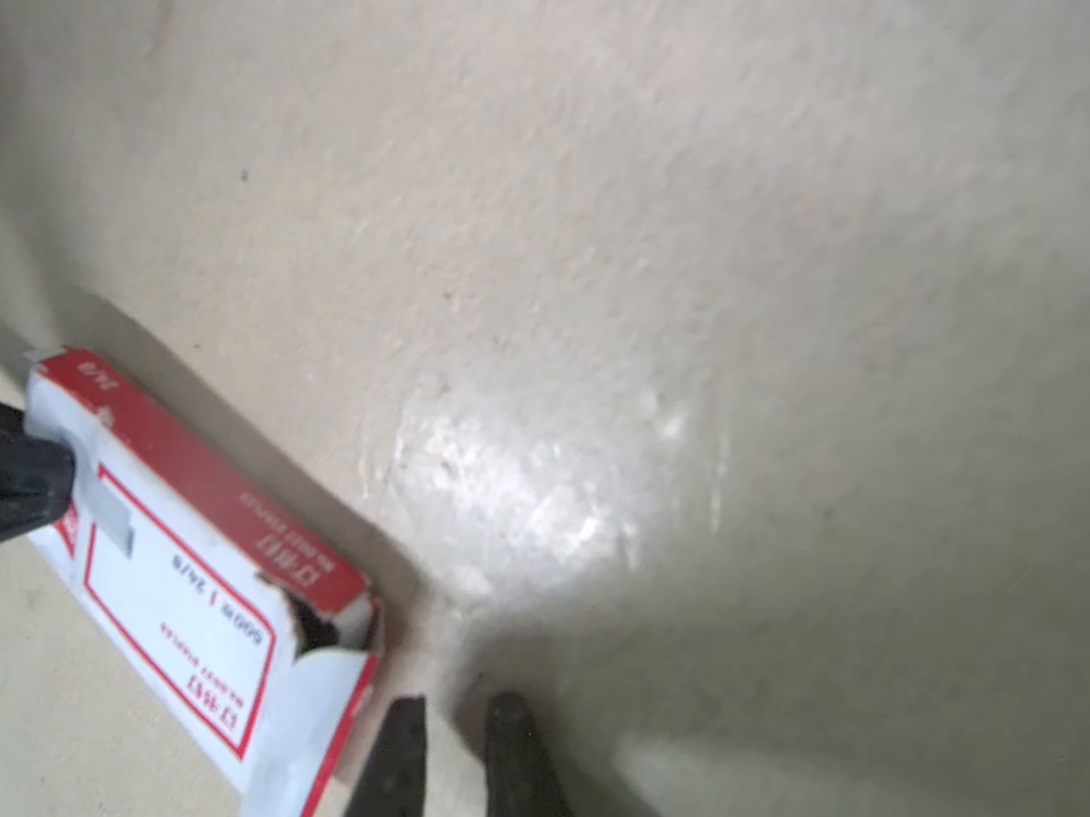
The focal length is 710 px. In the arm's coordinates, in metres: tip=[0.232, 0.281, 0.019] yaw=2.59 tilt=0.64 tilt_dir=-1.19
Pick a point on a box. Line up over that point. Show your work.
Box: at (228, 603)
Where the gripper would land: (476, 720)
Gap right in the picture: about -0.035 m
Gap up in the picture: about 0.013 m
Picture right, in the arm's axes = (cos(yaw), sin(yaw)) = (cos(2.59), sin(2.59)) = (-0.852, 0.524)
Picture up, in the arm's axes = (-sin(yaw), cos(yaw)) = (-0.524, -0.852)
Move = gap right * picture right + gap up * picture up = -0.035 * (-0.852, 0.524) + 0.013 * (-0.524, -0.852) = (0.023, -0.029) m
New position = tip + move = (0.232, 0.281) + (0.023, -0.029) = (0.255, 0.252) m
Length of the move = sqrt(0.023^2 + (-0.029)^2) = 0.037 m
Lined up before moving (within 0.02 m)? 0.037 >= 0.02, so no
